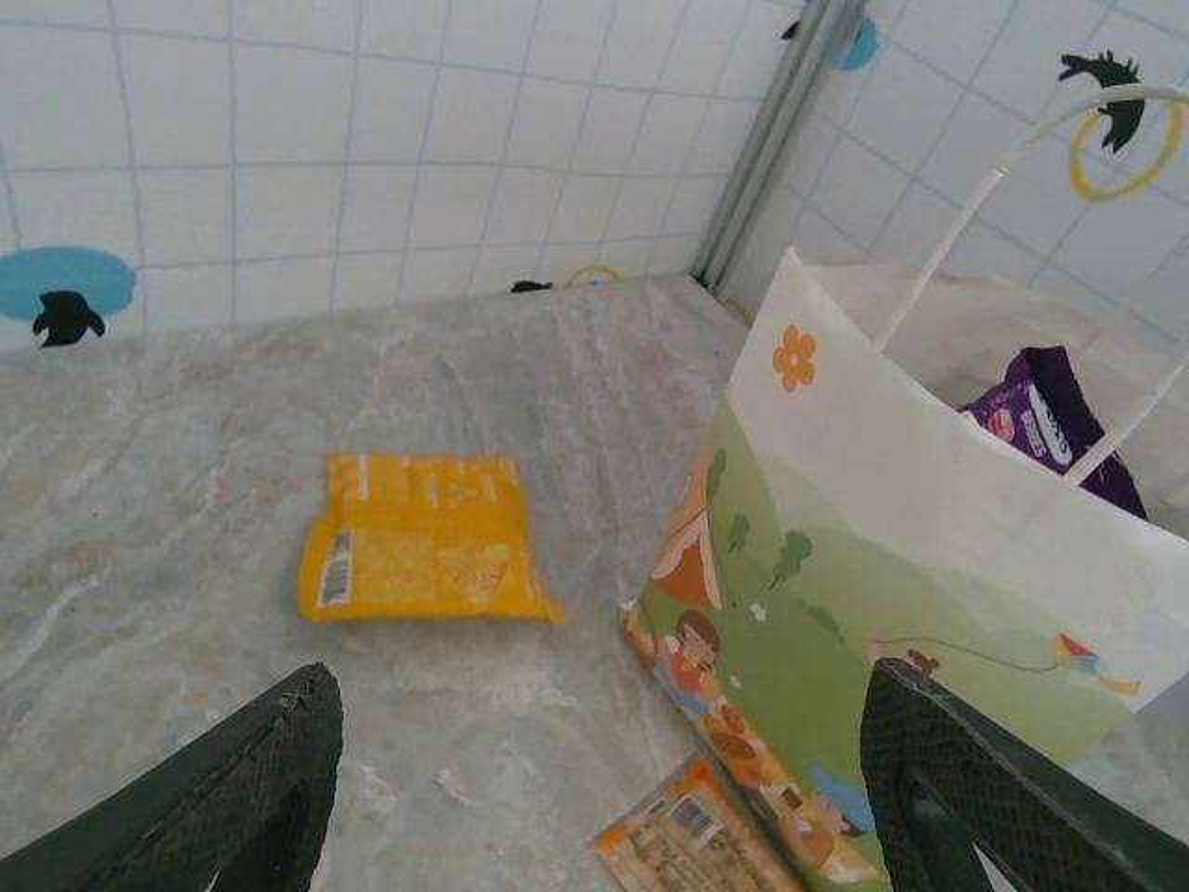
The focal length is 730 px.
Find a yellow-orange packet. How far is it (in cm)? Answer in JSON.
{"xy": [424, 539], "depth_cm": 43.0}
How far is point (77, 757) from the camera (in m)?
0.319
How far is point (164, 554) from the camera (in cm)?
39.9
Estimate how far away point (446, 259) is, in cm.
65.5
